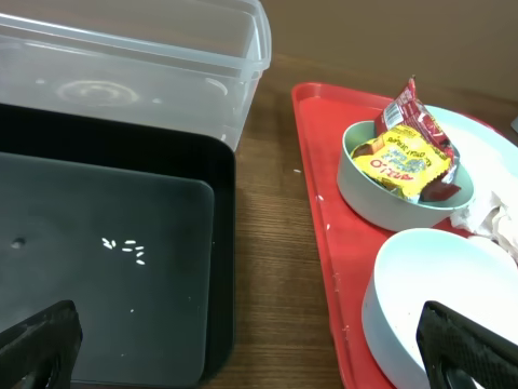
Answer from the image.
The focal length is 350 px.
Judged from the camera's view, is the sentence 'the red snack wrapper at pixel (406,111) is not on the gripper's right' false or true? False.
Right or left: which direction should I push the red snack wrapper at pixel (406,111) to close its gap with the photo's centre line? Left.
